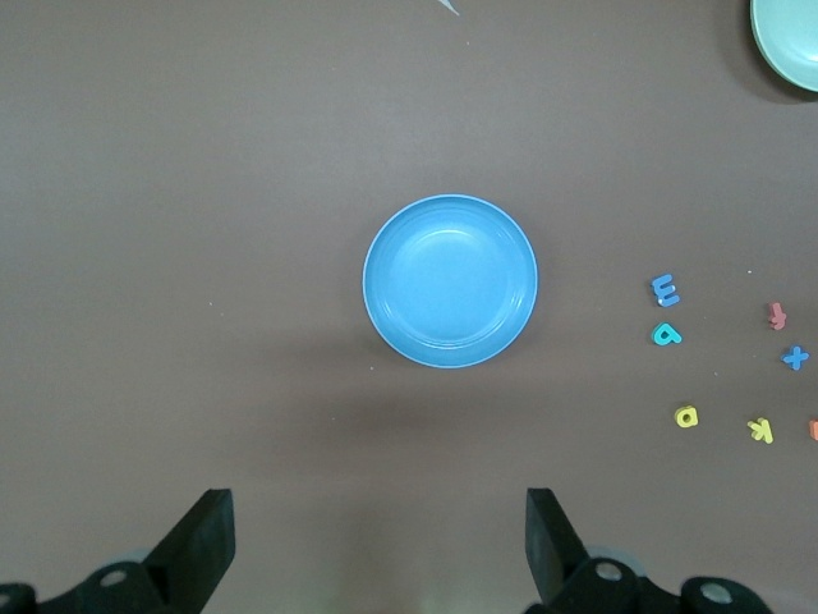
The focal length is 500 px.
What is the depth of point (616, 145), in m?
0.558
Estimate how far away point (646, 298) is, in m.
0.589
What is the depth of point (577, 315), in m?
0.592
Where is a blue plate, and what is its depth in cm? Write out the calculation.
Location: (450, 267)
Edge pixels: (388, 342), (512, 218)
Apparent span = √((512 − 388)² + (342 − 218)²) = 175 px
Physical span ≈ 19.7 cm
Depth = focal length × physical span / apparent span = 500 × 19.7 / 175 = 56.3 cm
